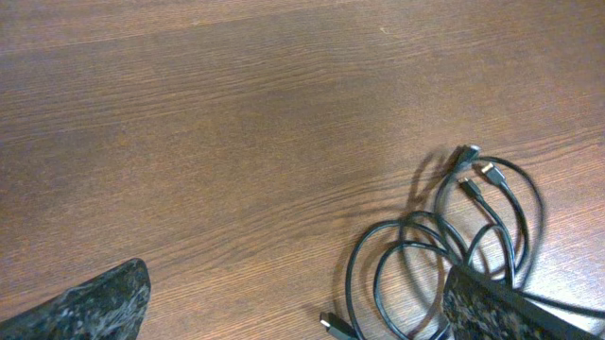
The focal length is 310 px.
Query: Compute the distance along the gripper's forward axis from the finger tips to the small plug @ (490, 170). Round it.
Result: About 0.26 meters.
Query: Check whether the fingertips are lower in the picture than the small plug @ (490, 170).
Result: Yes.
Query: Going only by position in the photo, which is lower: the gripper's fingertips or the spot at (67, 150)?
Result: The gripper's fingertips.
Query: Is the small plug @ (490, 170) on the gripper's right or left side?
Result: Right.
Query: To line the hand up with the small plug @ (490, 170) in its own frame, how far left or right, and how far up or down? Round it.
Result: Right by 0.22 meters, down by 0.09 meters.
